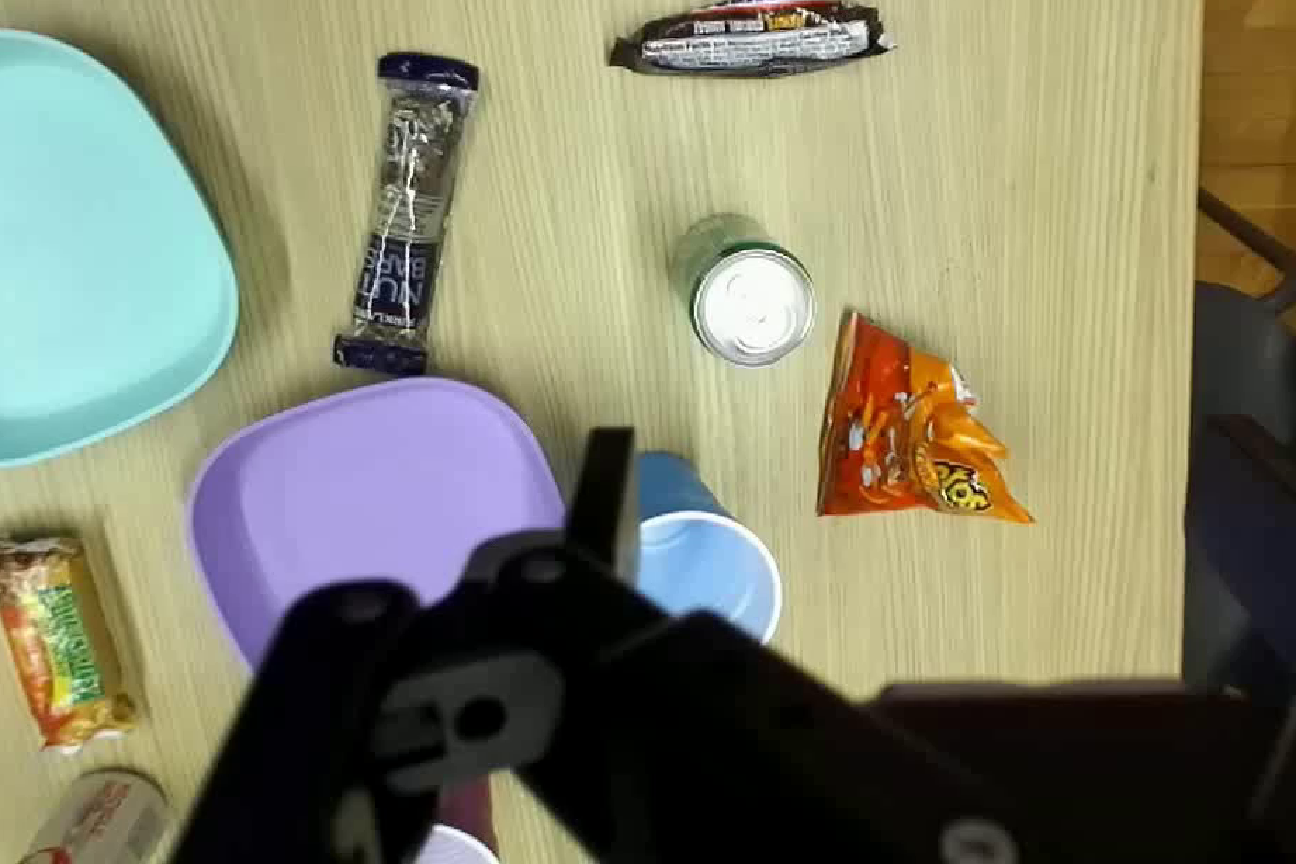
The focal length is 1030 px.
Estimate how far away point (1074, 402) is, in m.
0.608
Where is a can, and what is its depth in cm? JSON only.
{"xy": [741, 278], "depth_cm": 43.7}
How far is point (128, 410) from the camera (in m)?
0.507
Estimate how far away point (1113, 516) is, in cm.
63.4
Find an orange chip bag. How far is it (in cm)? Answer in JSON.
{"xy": [910, 451], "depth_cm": 54.5}
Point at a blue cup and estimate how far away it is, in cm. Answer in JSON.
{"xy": [709, 571], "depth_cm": 53.6}
